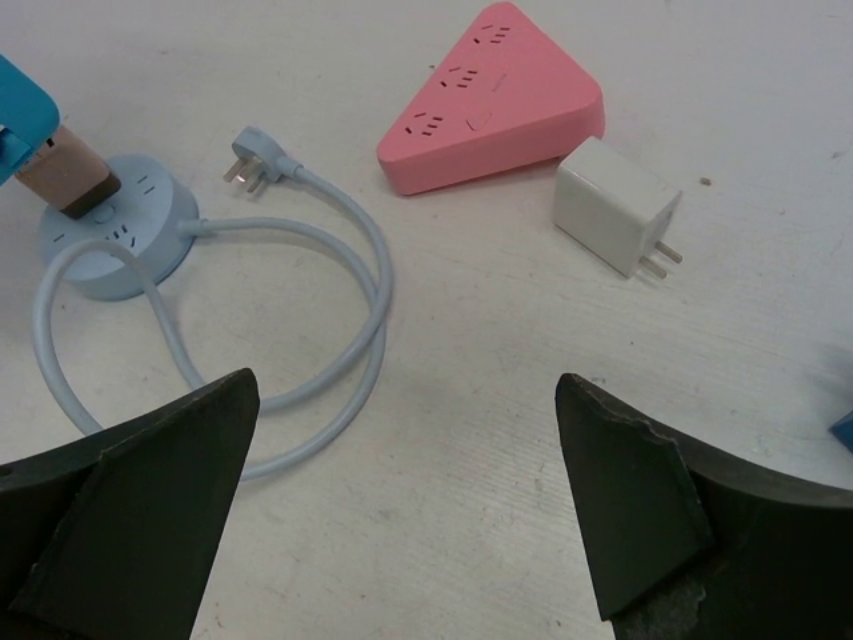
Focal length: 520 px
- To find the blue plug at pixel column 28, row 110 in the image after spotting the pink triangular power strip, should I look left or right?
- left
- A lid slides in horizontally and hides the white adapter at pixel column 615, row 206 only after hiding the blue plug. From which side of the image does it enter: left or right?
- left
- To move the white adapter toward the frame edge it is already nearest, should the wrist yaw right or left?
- left
